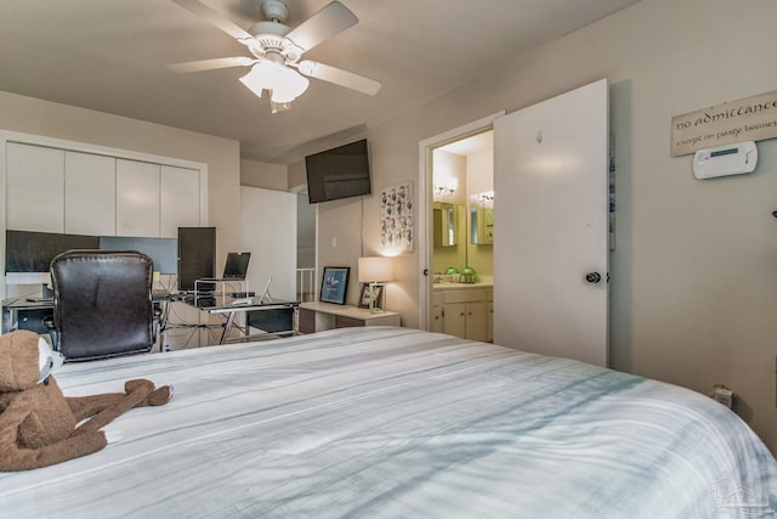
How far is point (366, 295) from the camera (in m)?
3.789
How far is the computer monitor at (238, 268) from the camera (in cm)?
348.2
